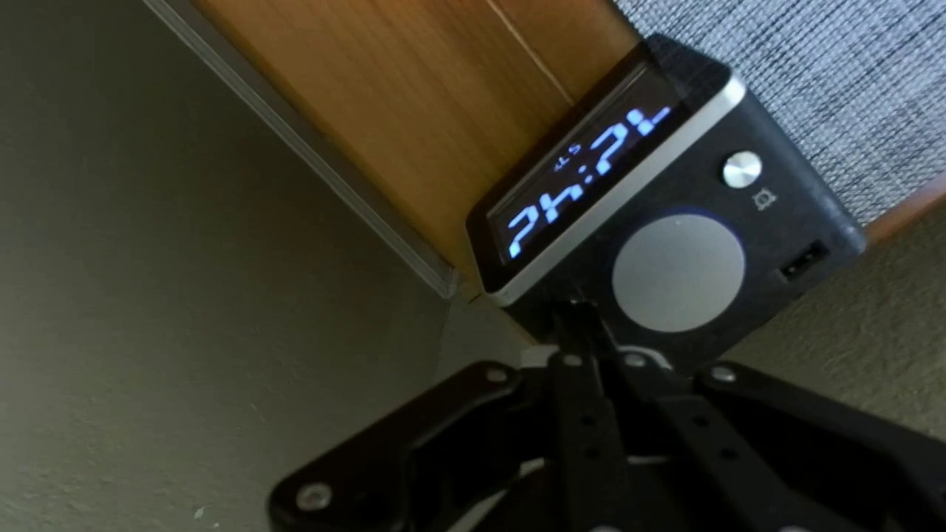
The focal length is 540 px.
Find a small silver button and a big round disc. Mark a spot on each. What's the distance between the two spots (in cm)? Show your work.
Small silver button: pixel (741, 169), depth ≈ 15.4 cm
Big round disc: pixel (678, 273), depth ≈ 16.5 cm
Gap across the image ≈ 3.2 cm
Depth gap = 16.5 − 15.4 = 1.1 cm
Straight-line distance = √(gap across the image² + depth gap²) = √(3.2² + 1.1²) = 3.4 cm
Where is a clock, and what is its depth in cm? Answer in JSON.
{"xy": [657, 193], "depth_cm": 15.9}
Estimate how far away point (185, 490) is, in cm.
34.4
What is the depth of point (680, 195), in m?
0.158
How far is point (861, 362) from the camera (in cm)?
28.9
